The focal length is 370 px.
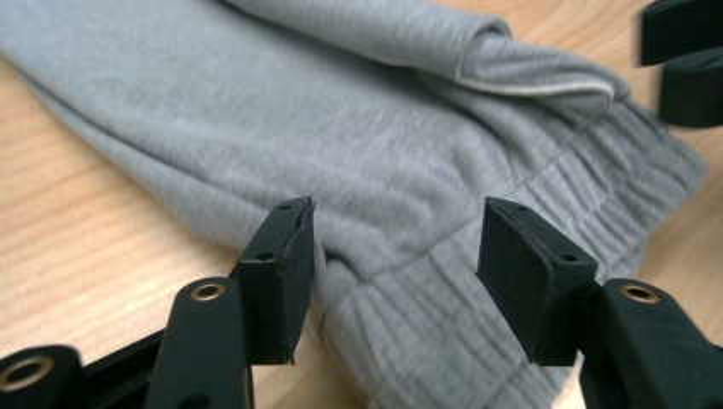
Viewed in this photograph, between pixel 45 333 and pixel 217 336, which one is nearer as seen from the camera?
pixel 217 336

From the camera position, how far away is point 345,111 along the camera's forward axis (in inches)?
6.62

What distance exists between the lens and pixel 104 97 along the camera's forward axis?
157 mm

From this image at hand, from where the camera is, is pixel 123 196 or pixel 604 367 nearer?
pixel 604 367

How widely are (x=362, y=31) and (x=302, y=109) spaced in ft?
0.138

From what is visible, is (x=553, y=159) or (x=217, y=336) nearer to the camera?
(x=217, y=336)

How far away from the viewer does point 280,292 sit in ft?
0.229

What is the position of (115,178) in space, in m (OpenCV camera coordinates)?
(-0.104, -0.011, 0.154)

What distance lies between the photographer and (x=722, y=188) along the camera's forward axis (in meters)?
0.194

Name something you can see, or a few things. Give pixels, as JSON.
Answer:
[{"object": "ribbed cloth", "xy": [410, 339]}]

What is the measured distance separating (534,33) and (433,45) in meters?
0.163

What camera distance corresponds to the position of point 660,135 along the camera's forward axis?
12.9 cm

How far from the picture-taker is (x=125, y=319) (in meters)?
0.125

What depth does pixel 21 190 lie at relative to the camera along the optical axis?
0.146m

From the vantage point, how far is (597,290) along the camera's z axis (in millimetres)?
62

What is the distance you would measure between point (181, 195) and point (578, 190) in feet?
0.450

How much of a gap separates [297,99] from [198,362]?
139 millimetres

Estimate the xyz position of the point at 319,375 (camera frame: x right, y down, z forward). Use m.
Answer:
(-0.014, 0.056, 0.122)
